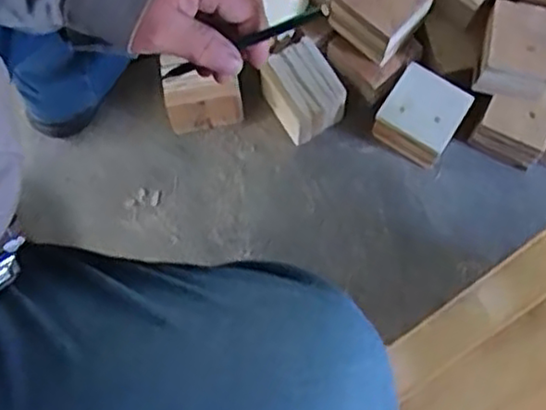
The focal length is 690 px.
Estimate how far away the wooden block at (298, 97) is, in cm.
88.9
